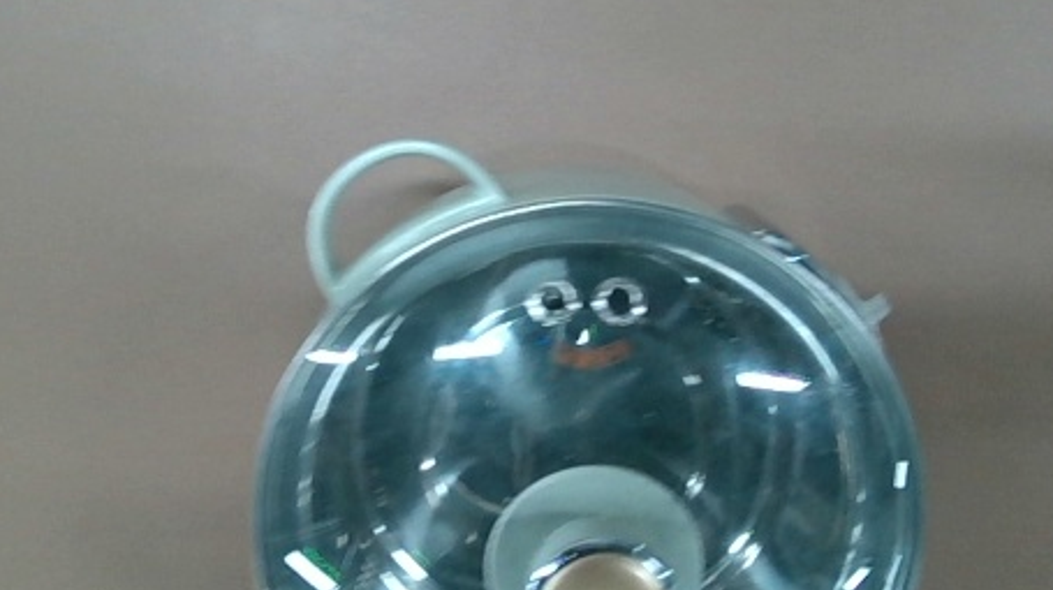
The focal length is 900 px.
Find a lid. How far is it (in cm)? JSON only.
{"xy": [588, 410], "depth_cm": 39.6}
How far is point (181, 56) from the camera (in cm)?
41.9
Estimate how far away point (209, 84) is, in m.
0.421
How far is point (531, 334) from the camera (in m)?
0.379
